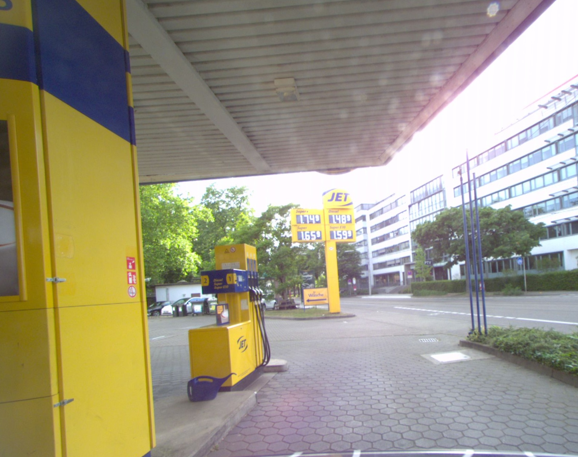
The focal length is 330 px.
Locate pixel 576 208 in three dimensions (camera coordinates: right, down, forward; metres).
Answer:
(30.63, -2.50, 31.00)

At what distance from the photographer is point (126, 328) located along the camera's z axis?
9.26 feet

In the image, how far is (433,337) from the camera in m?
9.89

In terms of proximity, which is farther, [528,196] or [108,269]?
[528,196]

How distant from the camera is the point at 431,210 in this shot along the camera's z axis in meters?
56.8

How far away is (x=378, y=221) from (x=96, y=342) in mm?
78944

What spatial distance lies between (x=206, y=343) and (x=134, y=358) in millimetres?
1994

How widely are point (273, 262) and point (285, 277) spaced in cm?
173

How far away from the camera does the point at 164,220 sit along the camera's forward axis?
41.7m

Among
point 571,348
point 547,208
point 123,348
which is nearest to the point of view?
point 123,348

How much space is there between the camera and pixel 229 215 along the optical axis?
61248mm

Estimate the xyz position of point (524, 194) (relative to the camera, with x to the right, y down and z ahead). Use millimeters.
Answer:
(29213, -4545, 37510)

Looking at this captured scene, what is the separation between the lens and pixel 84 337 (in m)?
2.45

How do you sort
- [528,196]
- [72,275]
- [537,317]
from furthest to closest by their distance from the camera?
[528,196] > [537,317] > [72,275]

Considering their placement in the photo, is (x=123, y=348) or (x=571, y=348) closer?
(x=123, y=348)

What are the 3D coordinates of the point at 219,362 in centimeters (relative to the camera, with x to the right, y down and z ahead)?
(-92, 185, 466)

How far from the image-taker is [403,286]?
57.0 m

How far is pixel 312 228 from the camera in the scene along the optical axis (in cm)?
2089

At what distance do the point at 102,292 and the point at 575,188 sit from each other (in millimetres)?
42960

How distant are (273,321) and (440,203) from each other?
44.1 m

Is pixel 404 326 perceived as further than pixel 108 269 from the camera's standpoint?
Yes

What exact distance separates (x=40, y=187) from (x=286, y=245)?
24.7m

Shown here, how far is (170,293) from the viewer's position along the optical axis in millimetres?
38631
